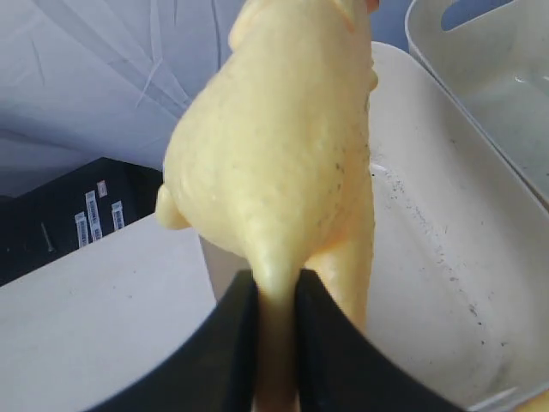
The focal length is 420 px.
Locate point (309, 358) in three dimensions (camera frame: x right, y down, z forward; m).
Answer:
(0.007, 0.034, 0.083)

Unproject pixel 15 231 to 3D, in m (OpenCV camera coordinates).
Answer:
(-0.467, 0.081, 0.771)

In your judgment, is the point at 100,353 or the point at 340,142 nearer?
the point at 340,142

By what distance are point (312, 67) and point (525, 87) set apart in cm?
38.5

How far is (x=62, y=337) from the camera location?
41.9 centimetres

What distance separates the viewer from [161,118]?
1.886ft

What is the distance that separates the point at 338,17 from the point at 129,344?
364 millimetres

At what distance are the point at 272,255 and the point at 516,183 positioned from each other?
0.184 metres

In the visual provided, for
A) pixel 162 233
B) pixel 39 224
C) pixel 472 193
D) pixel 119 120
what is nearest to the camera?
pixel 472 193

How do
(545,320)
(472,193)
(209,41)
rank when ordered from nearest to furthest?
(545,320) → (472,193) → (209,41)

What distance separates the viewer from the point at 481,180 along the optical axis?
0.263 m

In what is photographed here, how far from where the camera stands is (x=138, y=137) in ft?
1.983

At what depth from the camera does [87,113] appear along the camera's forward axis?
54.2 centimetres

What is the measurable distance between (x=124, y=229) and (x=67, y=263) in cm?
7.0

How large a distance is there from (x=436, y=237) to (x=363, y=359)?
1.044 ft

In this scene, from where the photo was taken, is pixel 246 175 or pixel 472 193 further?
pixel 472 193

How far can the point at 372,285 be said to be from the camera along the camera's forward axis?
36.1 centimetres

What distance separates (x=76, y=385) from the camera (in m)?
0.389

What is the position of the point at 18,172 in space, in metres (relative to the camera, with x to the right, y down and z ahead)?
(-0.448, -0.025, 0.750)

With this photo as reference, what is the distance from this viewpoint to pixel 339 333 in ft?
0.273

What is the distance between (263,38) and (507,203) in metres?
0.186

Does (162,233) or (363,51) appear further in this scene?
(162,233)

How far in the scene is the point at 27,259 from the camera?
2.405ft
